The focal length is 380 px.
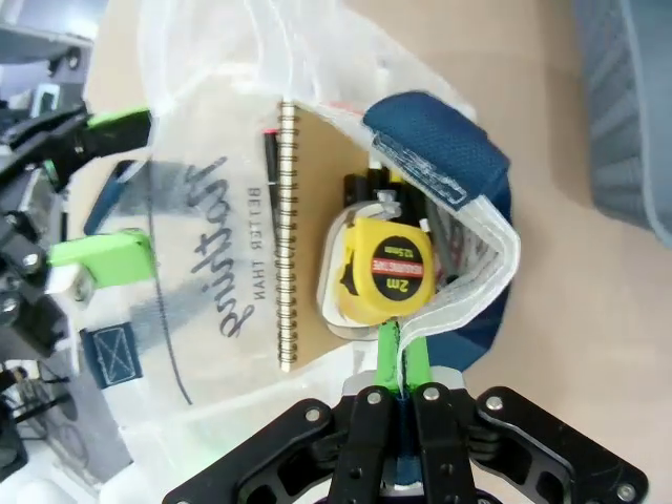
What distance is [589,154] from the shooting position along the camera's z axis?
0.979 ft

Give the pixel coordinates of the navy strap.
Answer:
(441, 158)

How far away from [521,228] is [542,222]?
23mm

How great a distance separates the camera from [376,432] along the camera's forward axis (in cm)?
9.3

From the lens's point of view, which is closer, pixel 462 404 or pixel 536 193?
pixel 462 404

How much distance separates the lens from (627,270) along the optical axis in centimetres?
31.1

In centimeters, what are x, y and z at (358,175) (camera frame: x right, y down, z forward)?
(1.6, -6.2, 27.8)

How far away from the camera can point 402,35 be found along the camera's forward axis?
32.7 cm

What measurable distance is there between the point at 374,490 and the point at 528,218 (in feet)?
1.060

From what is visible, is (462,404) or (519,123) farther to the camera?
(519,123)

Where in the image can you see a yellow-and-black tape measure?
[391, 268]

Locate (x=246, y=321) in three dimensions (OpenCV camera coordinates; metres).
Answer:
(-0.066, 0.045, 0.268)

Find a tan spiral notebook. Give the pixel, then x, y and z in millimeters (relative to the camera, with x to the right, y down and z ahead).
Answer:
(316, 236), at (-15, -16, 274)

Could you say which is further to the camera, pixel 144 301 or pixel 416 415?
pixel 144 301

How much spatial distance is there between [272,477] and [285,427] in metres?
0.015

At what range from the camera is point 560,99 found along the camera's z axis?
0.302 m

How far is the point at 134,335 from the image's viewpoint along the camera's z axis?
216 millimetres

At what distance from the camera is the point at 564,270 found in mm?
329

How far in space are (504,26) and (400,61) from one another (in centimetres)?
11.7

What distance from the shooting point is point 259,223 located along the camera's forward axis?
26.5 centimetres
